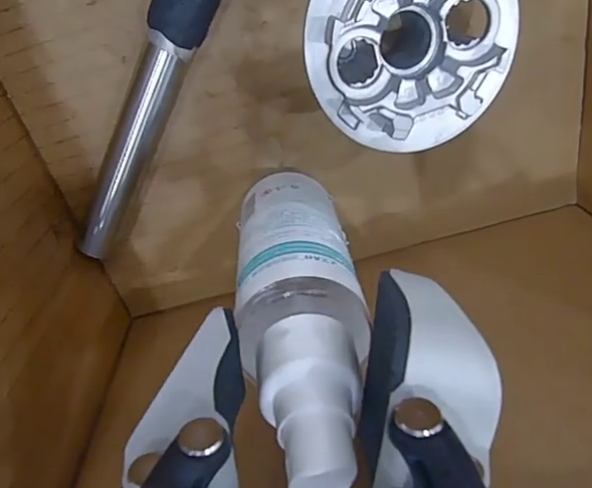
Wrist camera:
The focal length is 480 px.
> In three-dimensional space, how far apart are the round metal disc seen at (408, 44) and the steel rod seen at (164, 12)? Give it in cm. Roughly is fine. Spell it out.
Nine centimetres
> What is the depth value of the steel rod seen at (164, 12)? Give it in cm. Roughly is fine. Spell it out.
Eighteen centimetres
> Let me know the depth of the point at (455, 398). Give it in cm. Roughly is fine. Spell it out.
Nine centimetres
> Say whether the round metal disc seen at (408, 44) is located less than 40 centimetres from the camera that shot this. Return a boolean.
True
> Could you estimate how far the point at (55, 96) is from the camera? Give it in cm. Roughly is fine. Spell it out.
Twenty centimetres
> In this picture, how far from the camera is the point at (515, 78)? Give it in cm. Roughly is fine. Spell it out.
Twenty-one centimetres
